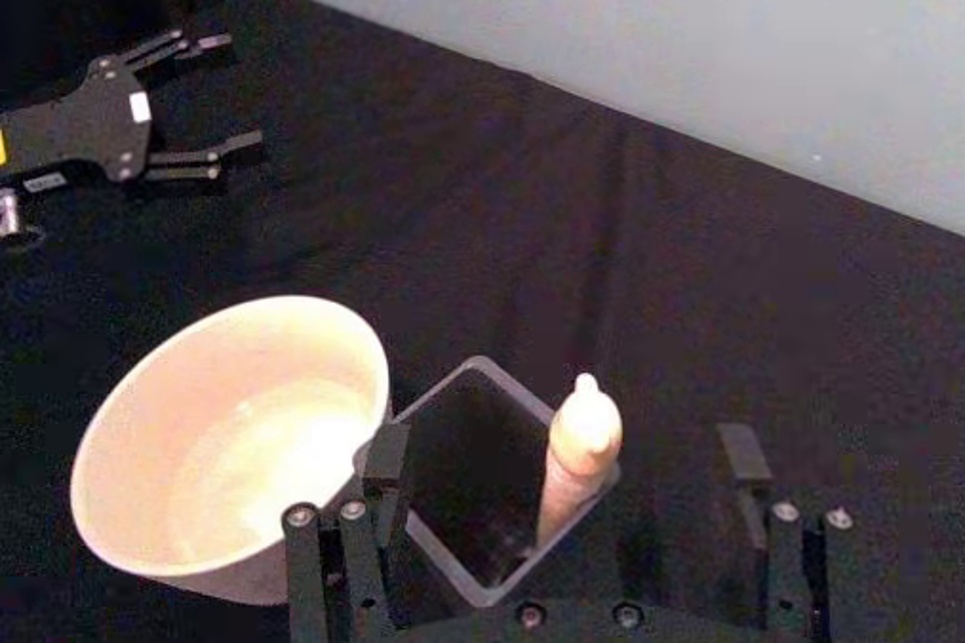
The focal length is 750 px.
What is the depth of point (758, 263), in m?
0.408
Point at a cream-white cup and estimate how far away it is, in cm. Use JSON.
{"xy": [242, 419], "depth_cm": 36.1}
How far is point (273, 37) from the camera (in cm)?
75.8
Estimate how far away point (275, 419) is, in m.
0.365
